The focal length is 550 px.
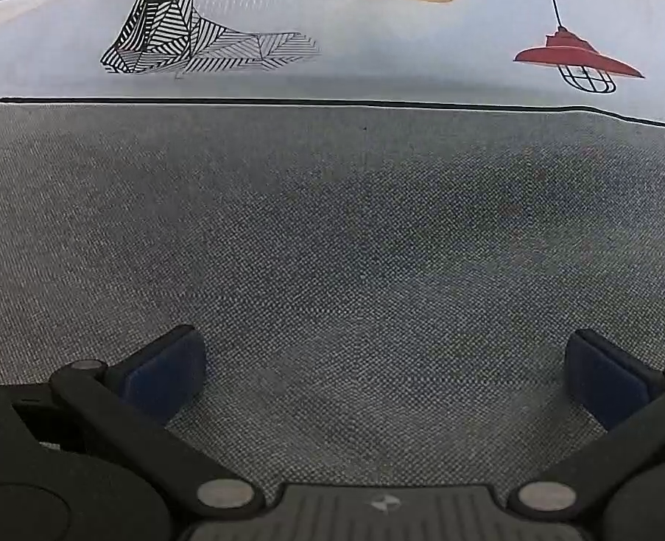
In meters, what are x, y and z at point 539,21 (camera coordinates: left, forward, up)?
(-0.131, 0.305, 0.158)

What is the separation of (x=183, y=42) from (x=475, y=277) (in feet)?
0.737

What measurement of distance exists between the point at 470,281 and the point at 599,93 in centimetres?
16.0

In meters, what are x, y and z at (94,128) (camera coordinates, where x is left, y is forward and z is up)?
(0.112, 0.232, 0.062)

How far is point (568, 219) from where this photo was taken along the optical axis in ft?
0.615

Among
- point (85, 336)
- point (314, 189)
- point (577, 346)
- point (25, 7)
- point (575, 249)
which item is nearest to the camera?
point (577, 346)

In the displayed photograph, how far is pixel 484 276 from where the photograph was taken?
0.170m

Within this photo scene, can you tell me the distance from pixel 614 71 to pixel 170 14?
269 mm

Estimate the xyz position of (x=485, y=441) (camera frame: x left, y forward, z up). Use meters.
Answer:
(-0.038, 0.131, -0.044)

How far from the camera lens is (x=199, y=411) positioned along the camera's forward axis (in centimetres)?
13.9

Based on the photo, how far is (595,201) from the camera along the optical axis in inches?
7.64

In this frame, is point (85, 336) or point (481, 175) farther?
point (481, 175)

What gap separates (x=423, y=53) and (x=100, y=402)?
0.826 feet

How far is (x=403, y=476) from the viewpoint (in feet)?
0.410

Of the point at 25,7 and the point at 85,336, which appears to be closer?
the point at 85,336

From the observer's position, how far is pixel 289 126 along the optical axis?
23.0cm

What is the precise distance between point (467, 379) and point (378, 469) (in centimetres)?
3.6

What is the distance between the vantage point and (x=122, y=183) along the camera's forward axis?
20.4cm

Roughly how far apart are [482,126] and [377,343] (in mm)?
125

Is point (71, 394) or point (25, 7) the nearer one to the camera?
point (71, 394)

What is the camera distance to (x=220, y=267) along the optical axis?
175mm

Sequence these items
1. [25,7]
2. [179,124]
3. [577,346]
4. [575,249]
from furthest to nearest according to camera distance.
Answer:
1. [25,7]
2. [179,124]
3. [575,249]
4. [577,346]

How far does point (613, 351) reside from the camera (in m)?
0.114
